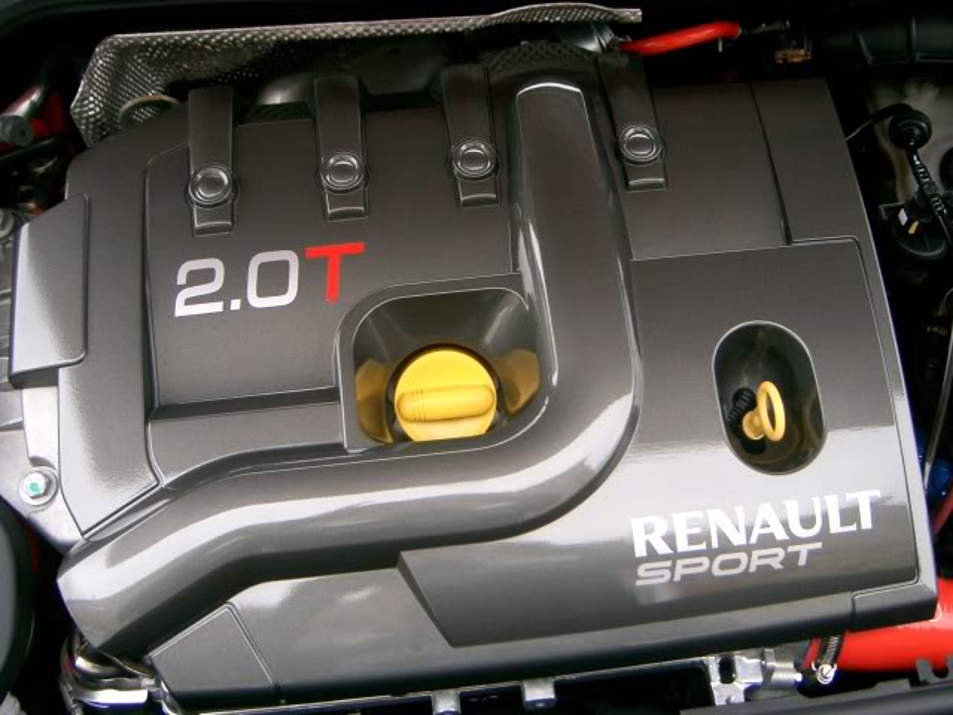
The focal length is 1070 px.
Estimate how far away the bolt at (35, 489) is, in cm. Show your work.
Edges: (38, 468), (38, 505)
Actual size ≈ 2.2 cm
Size in the image = 505 - 468 = 37 px
Depth = focal length · actual size / size in the image = 1070 · 2.2 / 37 = 63.6 cm
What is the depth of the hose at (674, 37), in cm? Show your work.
Edges: (623, 50), (739, 25)
Actual size ≈ 8.3 cm
Size in the image = √((739 - 623)² + (50 - 25)²) = 119 px
Depth = focal length · actual size / size in the image = 1070 · 8.3 / 119 = 74.6 cm
